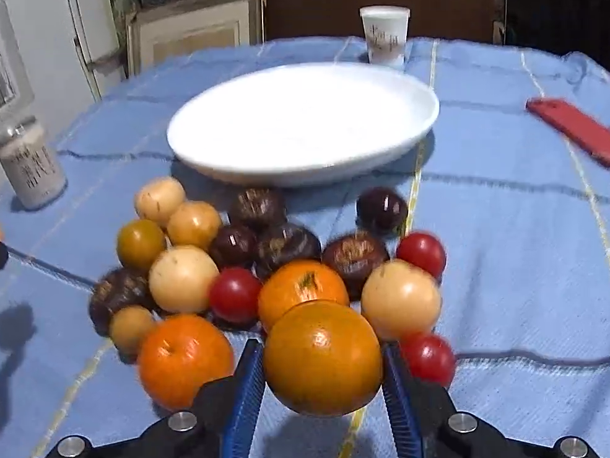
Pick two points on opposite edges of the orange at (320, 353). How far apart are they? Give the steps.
Actual size ≈ 3.5 cm
Edge pixels: (313, 300), (330, 416)
Size in the image = √((330 − 313)² + (416 − 300)²) = 117 px
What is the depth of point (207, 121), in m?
0.377
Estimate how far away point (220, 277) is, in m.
0.206
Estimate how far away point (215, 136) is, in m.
0.367
